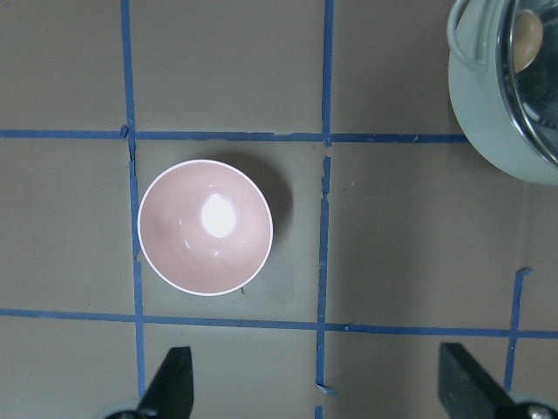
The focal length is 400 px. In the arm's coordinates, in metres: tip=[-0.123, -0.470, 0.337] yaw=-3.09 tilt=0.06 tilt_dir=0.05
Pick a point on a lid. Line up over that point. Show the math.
Lid: pixel (527, 32)
Spot straight below the gripper: (310, 226)
Gap right in the image ≈ 0.206 m
Gap up in the image ≈ 0.194 m
Image right, in the arm's axes = (cos(yaw), sin(yaw)) = (cos(-3.09), sin(-3.09)) = (-0.999, -0.052)
Image up, in the arm's axes = (-sin(yaw), cos(yaw)) = (0.052, -0.999)
Move = gap right × image right + gap up × image up = 0.206 × (-0.999, -0.052) + 0.194 × (0.052, -0.999) = (-0.196, -0.205) m
New position = tip + move = (-0.123, -0.470) + (-0.196, -0.205) = (-0.319, -0.675) m
Length of the move = √((-0.196)² + (-0.205)²) = 0.284 m
Lined up before the move (within 0.02 m)? 0.284 ≥ 0.02, so no
